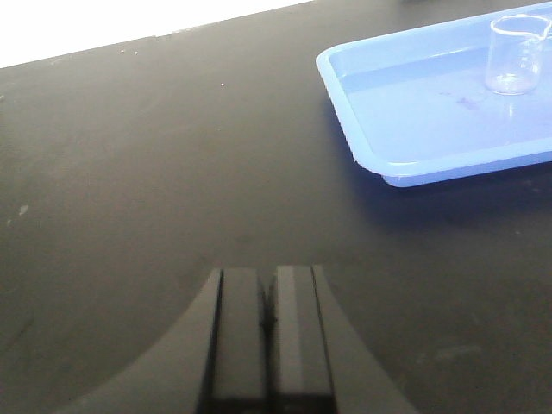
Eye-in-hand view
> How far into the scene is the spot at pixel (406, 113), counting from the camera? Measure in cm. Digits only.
40.0
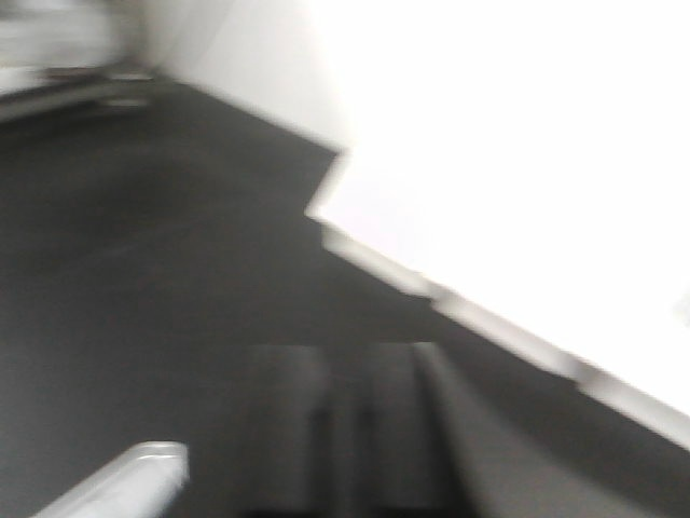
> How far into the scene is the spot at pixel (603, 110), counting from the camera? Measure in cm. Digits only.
60.7
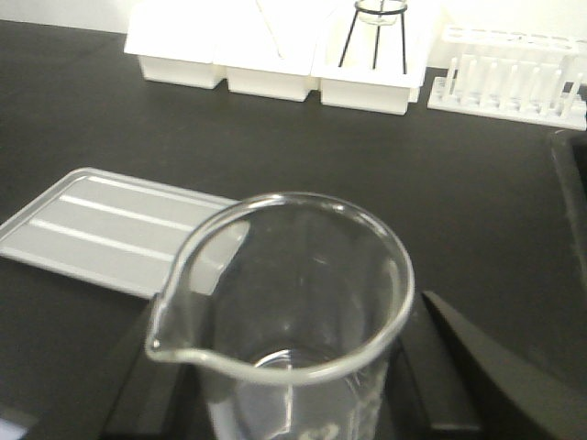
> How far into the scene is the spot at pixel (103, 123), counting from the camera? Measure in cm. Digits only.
66.2
